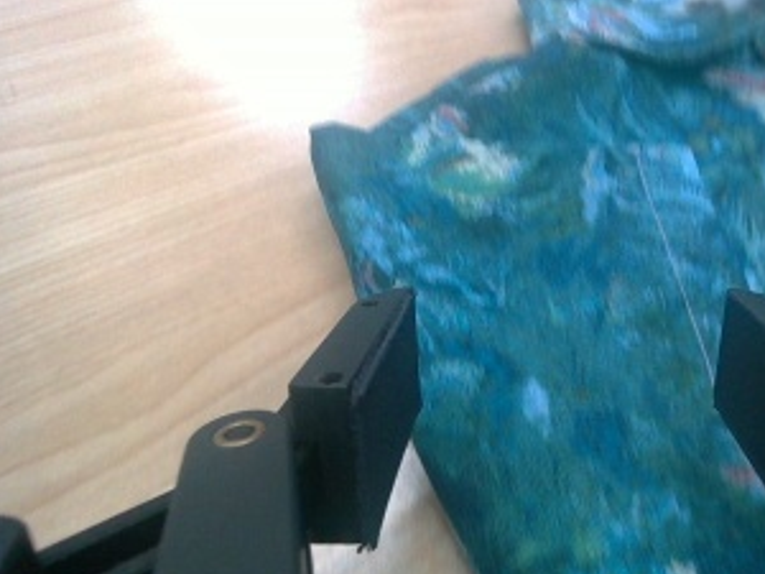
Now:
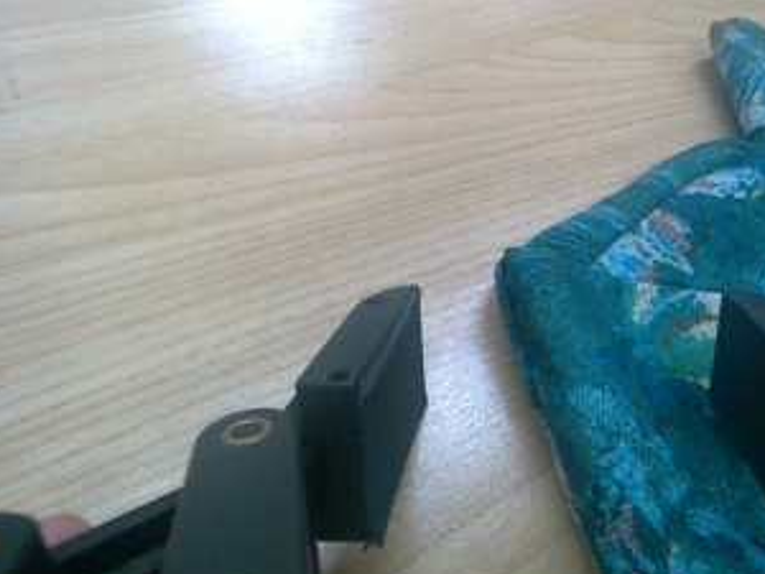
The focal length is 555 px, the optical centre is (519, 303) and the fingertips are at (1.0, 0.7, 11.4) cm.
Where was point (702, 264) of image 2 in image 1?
[479, 138]
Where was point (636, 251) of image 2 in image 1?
[427, 133]
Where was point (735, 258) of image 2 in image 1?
[507, 132]
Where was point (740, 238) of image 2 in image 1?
[509, 117]
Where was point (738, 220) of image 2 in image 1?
[503, 104]
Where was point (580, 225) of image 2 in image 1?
[387, 122]
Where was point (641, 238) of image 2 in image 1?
[431, 125]
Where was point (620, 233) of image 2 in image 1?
[415, 124]
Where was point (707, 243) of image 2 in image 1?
[481, 123]
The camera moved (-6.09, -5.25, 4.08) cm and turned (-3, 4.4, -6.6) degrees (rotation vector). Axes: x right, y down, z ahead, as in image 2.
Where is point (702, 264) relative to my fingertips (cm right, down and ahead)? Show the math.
In image 1: (479, 138)
Lens distortion: small
Without the rotation = (479, 138) rotated by (3, -4.4, 6.6) degrees = (456, 98)
Shift in x = 456 - 702 = -246 px
Pixels from centre = 456 - 519 = -63 px
Depth = (focal length * move right - pixels from centre * move ahead) / shift = (555 * (-6.09) - (-63) * 4.08) / (-246) = (-3379.95 - (-257.04)) / (-246) = -3122.91 / (-246) = 12.7 cm
Right of the camera = (x - centre x) * depth / focal length = (702 - 519) * 12.7 / 555 = 4.2 cm
Down from the camera = (y - centre y) * depth / focal length = (264 - 303) * 12.7 / 555 = -0.9 cm
Offset = (right, down, depth) - fingertips = (4.2, -0.9, 12.7) - (1.0, 0.7, 11.4) = (3.2, -1.6, 1.3) cm
Is that point where the fingertips would close? no
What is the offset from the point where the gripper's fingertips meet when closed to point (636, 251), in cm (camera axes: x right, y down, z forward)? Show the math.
In image 1: (427, 133)
Lens distortion: small
Without the rotation = (427, 133) rotated by (3, -4.4, 6.6) degrees = (403, 86)
Shift in x = 403 - 636 = -233 px
Pixels from centre = 403 - 519 = -116 px
Depth = (focal length * move right - pixels from centre * move ahead) / shift = (555 * (-6.09) - (-116) * 4.08) / (-233) = (-3379.95 - (-473.28)) / (-233) = -2906.67 / (-233) = 12.5 cm
Right of the camera = (x - centre x) * depth / focal length = (636 - 519) * 12.5 / 555 = 2.6 cm
Down from the camera = (y - centre y) * depth / focal length = (251 - 303) * 12.5 / 555 = -1.2 cm
Offset = (right, down, depth) - fingertips = (2.6, -1.2, 12.5) - (1.0, 0.7, 11.4) = (1.6, -1.9, 1.1) cm
Is that point where the fingertips would close? no
